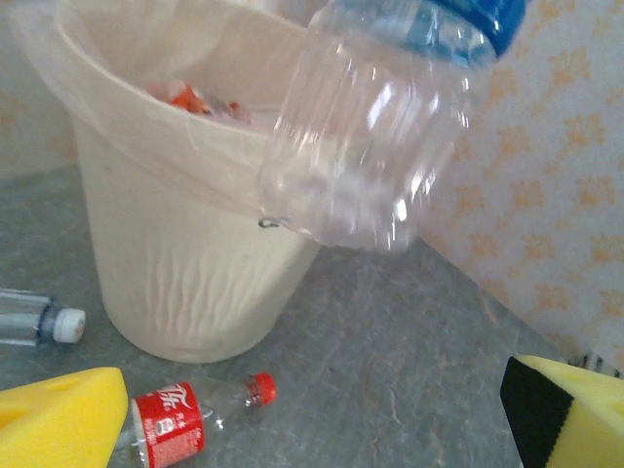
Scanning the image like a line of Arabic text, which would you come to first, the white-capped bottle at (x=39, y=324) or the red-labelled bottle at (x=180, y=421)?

the red-labelled bottle

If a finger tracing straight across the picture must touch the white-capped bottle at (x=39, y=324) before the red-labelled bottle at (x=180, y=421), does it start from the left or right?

left

